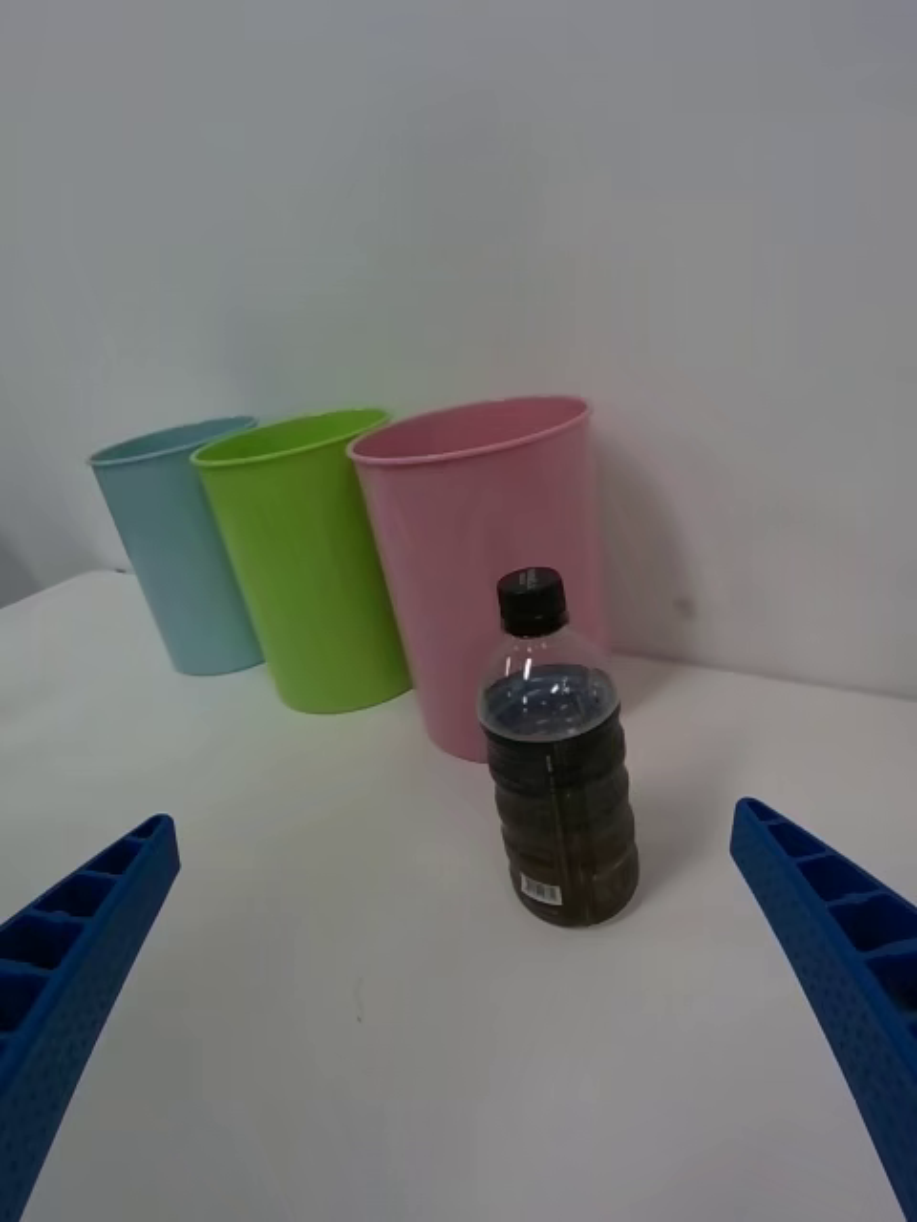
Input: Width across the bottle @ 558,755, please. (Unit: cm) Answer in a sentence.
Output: The width across the bottle @ 558,755 works out to 6.5 cm.
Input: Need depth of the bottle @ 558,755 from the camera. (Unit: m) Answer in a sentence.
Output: The camera is separated from the bottle @ 558,755 by 0.337 m.
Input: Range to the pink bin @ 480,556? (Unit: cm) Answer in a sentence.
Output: The range from the camera to the pink bin @ 480,556 is 44.7 cm.
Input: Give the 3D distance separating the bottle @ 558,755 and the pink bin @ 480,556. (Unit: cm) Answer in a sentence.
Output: The bottle @ 558,755 and the pink bin @ 480,556 sit about 15.0 cm from each other.
